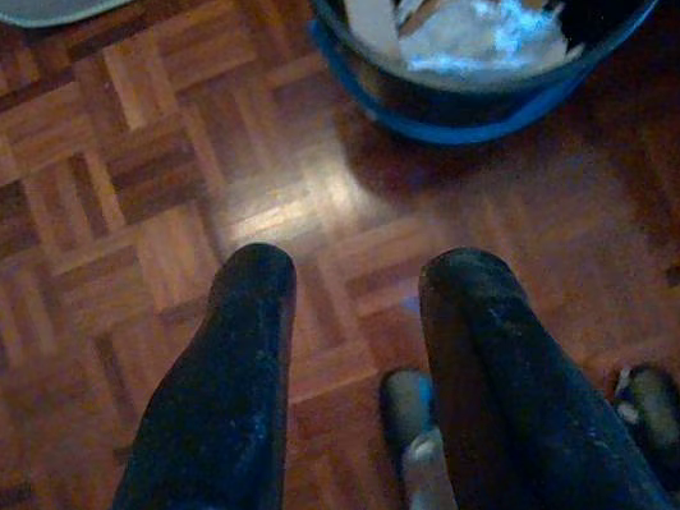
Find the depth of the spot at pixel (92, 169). 68.7 centimeters.
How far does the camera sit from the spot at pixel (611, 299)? 64.6 centimeters.
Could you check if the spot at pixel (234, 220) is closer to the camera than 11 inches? No.
